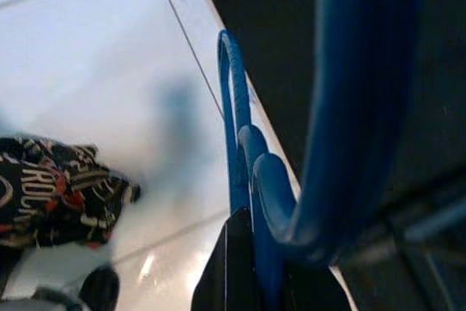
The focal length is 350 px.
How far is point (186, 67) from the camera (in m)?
0.747
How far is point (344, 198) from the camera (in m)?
0.067
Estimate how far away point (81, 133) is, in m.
0.702
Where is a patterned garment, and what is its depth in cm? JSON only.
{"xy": [38, 192], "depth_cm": 47.5}
